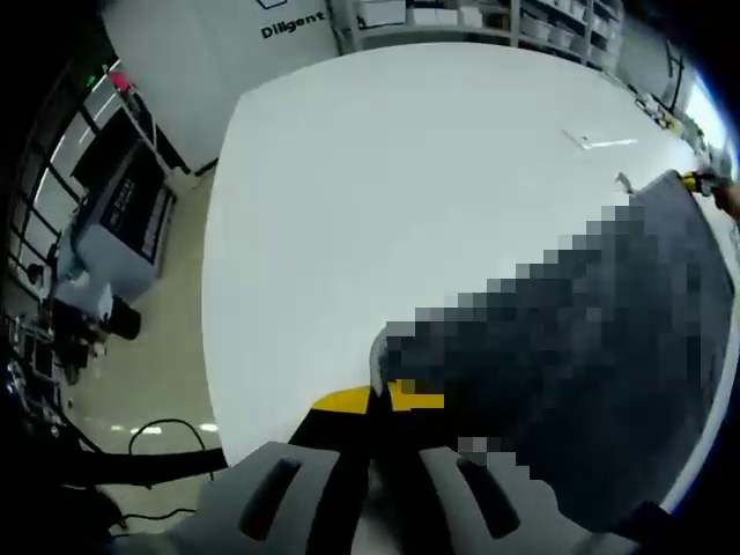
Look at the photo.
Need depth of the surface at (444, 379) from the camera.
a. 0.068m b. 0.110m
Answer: b
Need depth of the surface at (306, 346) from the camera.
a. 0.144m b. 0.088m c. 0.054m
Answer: a
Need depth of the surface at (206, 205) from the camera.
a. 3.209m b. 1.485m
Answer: b
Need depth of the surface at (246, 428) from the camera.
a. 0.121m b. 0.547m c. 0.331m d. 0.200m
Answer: a
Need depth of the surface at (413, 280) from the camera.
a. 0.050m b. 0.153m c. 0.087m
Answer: b
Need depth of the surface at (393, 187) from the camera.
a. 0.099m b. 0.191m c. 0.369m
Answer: b
